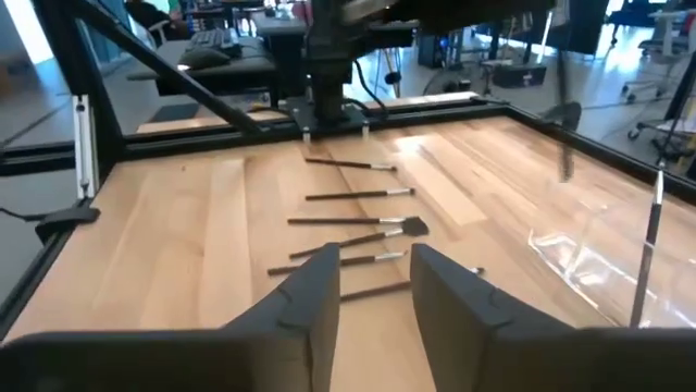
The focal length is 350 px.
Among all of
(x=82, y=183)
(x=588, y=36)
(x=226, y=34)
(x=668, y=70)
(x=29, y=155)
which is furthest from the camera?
(x=588, y=36)

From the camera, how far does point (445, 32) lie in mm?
229

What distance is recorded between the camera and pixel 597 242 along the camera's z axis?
1.220 ft

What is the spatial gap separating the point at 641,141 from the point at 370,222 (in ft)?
10.233

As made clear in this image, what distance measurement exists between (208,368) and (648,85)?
462.6cm

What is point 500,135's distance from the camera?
62.3 centimetres

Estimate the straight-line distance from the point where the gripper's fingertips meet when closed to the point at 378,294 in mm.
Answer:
217

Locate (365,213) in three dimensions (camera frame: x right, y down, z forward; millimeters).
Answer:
(25, 18, 423)

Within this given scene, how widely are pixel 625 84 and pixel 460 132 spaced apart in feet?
13.473

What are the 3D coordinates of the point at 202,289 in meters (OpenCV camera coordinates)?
(-0.130, 0.083, 0.323)

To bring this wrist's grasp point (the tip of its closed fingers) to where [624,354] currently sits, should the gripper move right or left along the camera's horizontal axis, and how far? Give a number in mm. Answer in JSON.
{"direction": "right", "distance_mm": 19}

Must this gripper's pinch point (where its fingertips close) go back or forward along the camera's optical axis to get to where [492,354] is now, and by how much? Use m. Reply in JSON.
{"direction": "back", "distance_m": 0.048}

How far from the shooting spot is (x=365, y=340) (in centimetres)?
27.5

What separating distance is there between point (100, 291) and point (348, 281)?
0.750 ft

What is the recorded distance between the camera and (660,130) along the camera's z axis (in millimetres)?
2610

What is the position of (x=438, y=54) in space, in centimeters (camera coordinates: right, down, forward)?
(107.9, -165.1, 404.1)

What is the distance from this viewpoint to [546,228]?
0.393 meters

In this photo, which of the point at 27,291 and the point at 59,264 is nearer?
the point at 27,291

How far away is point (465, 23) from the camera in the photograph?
8.59 inches

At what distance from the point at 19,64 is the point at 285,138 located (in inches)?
199.38

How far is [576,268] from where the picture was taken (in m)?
0.338

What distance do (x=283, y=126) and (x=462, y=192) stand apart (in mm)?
326

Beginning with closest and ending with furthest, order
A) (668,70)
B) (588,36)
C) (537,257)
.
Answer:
(537,257) < (668,70) < (588,36)

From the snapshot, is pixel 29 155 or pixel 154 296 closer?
pixel 154 296

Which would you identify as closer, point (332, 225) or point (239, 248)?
point (239, 248)

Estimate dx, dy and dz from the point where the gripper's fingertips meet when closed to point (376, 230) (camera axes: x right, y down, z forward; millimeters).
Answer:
(25, 16, 287)

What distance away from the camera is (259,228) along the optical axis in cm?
40.0
